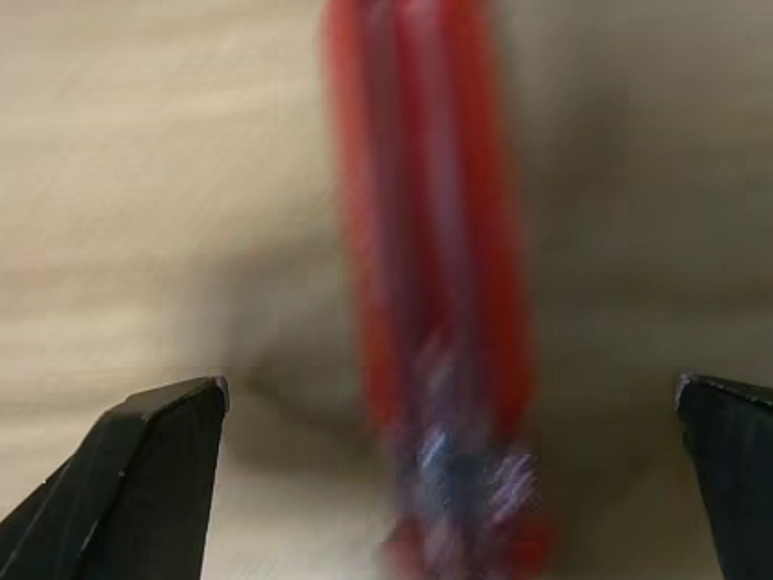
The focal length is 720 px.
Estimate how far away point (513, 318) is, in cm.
9.4
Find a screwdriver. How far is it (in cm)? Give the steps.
Location: (432, 265)
Endpoints: (363, 354), (526, 335)
Size in the image = sqrt((526 - 363)^2 + (354 - 335)^2) = 164 px
Physical size ≈ 2.2 cm
Depth = focal length * physical size / size in the image = 720 * 2.2 / 164 = 9.7 cm
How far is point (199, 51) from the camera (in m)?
0.113
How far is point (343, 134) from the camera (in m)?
0.094
